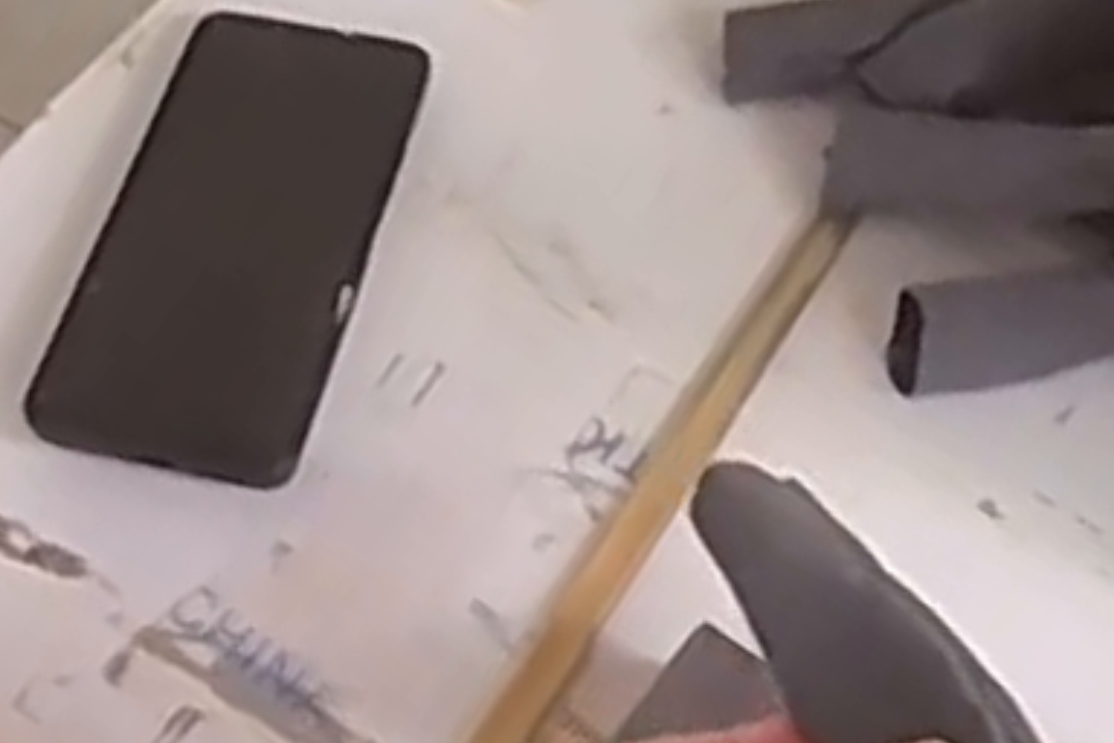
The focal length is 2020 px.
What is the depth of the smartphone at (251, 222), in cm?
60.9
